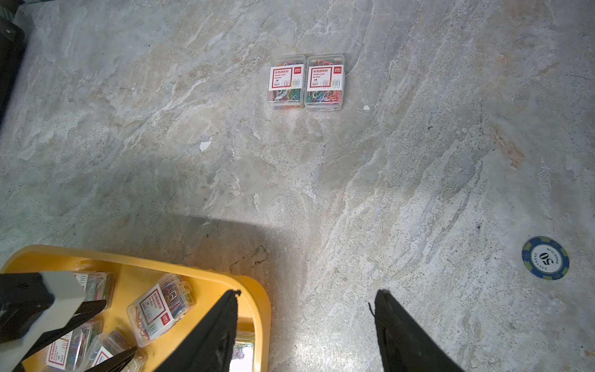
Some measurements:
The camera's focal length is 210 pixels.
the blue poker chip at x=544, y=257 depth estimate:
22 cm
depth reading for the storage box at x=257, y=296:
22 cm
pixel x=169, y=288 range from camera:
27 cm
pixel x=478, y=42 z distance from camera:
28 cm
depth at pixel x=78, y=259:
31 cm
pixel x=441, y=247/pixel x=351, y=85 closer to camera:
pixel x=441, y=247
pixel x=338, y=314 range from camera:
25 cm
pixel x=170, y=268 distance from viewpoint:
22 cm
